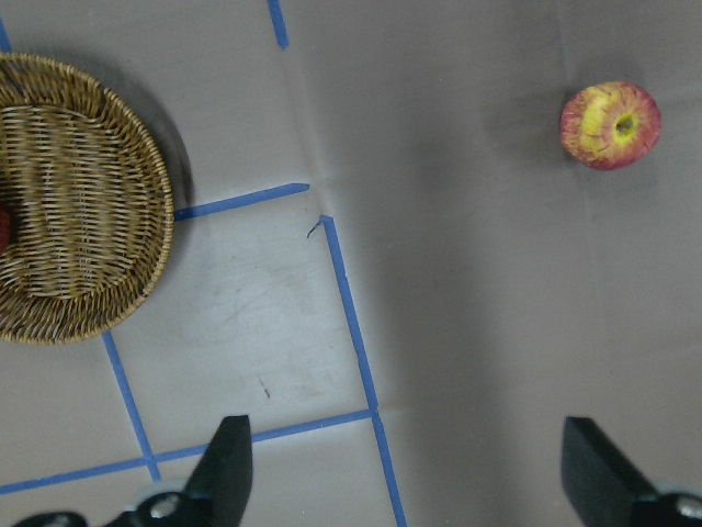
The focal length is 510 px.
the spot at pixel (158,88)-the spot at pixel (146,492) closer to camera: the spot at pixel (158,88)
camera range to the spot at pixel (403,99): 45.2 centimeters
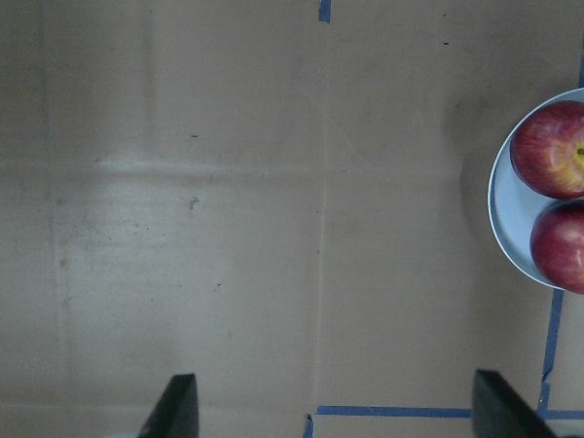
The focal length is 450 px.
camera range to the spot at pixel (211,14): 39.3 centimeters
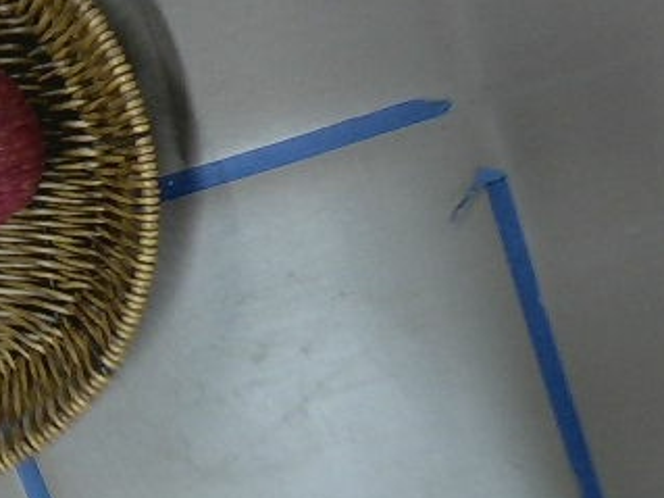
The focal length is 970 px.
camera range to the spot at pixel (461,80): 39.8 centimeters
